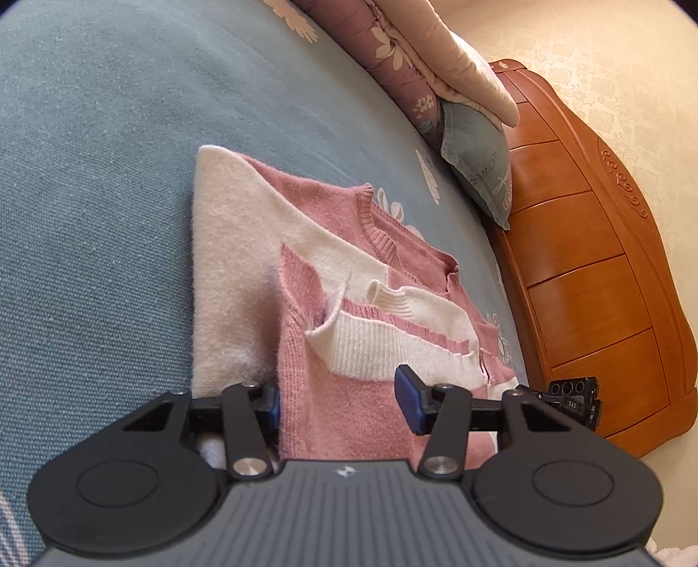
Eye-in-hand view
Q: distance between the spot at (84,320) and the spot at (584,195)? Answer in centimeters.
Just about 128.0 cm.
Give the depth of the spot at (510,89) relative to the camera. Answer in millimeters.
Its depth is about 1136 mm.
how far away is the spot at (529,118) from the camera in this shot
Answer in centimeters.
Close to 105.3 cm.
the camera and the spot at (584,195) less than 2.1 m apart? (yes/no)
Yes
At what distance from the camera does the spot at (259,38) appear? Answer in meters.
Approximately 0.244 m.
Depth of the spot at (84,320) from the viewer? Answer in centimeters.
It's about 8.0 cm away.
